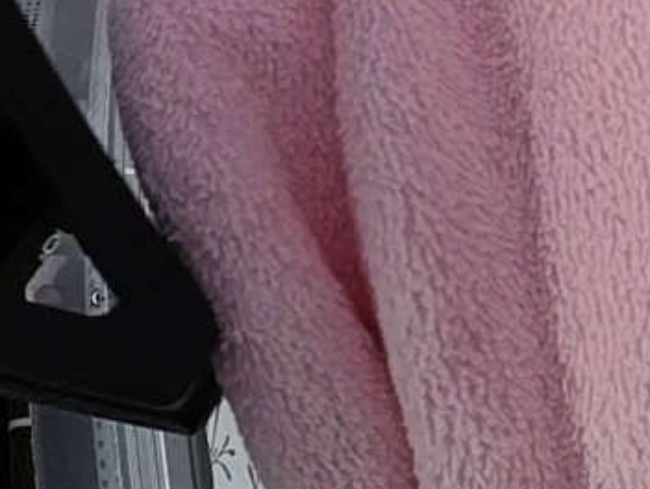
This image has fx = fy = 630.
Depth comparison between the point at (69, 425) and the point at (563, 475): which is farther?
the point at (69, 425)
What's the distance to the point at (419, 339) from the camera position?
7.4 centimetres
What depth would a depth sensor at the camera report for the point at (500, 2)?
7.8 centimetres
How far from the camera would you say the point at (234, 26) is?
9.1 centimetres
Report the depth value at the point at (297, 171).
9.1 centimetres
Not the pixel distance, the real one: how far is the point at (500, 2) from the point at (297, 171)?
3.7 centimetres
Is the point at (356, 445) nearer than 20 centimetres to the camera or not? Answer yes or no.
yes
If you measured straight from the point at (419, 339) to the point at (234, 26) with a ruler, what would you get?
5.3 centimetres
